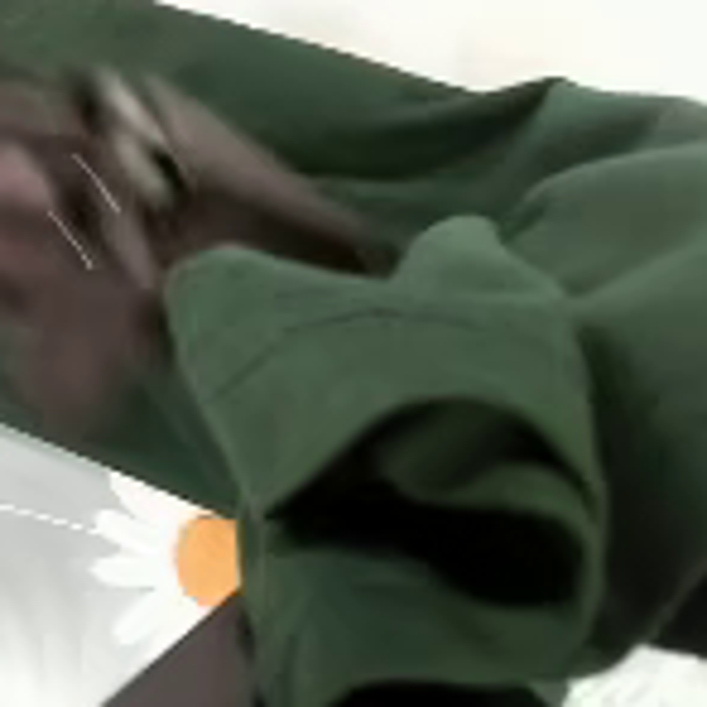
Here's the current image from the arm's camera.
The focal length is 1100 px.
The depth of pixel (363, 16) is 39.6 cm.
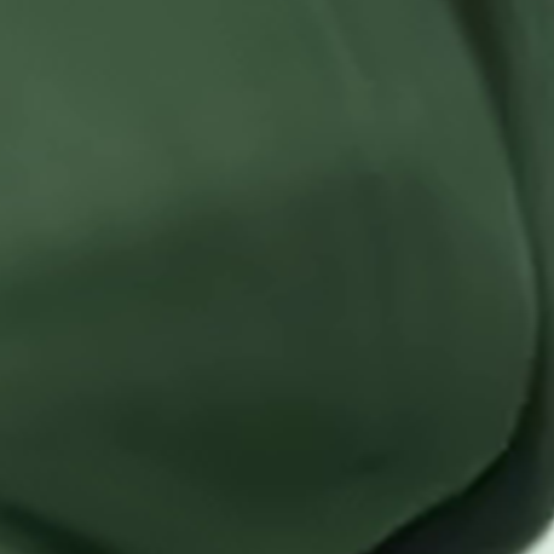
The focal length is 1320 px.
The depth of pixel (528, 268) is 18.1 cm.
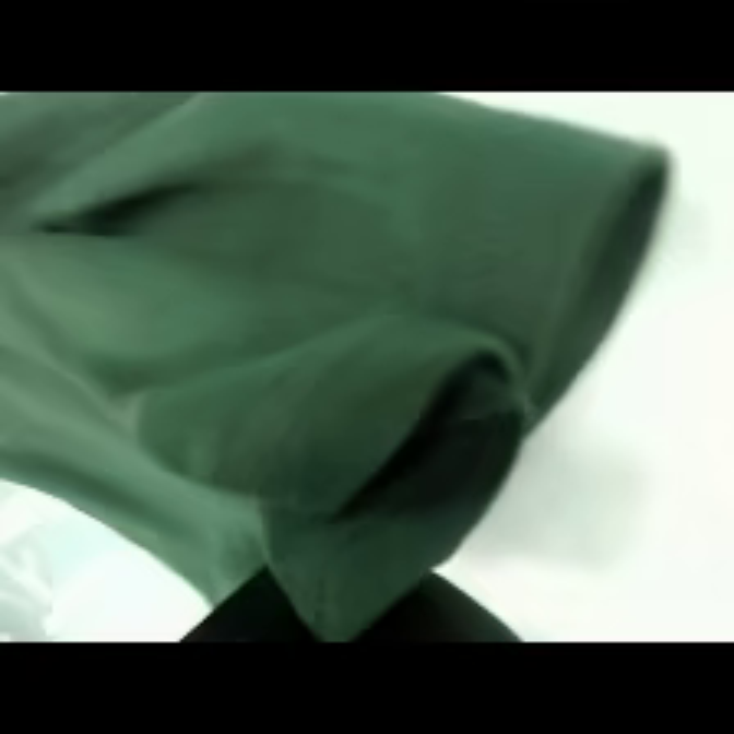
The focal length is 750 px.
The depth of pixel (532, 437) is 18.0 cm.
